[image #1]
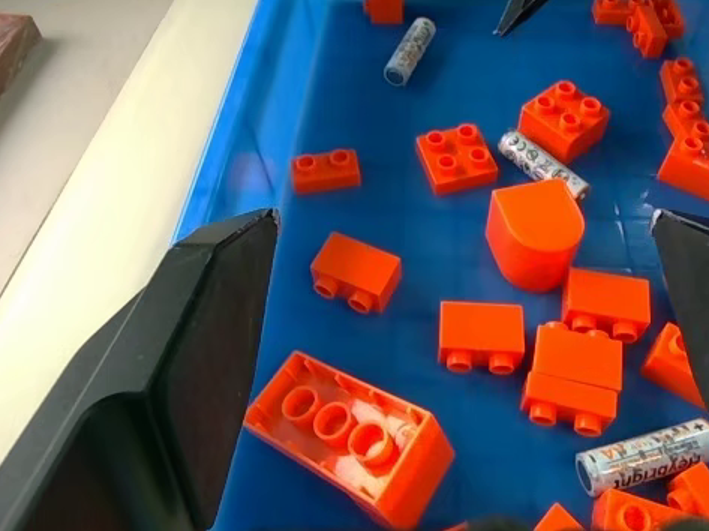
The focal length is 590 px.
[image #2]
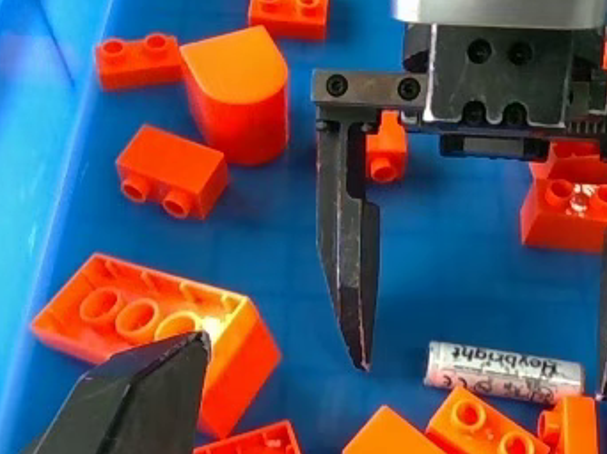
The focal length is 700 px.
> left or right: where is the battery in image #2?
right
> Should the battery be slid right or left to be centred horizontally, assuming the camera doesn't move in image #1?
left
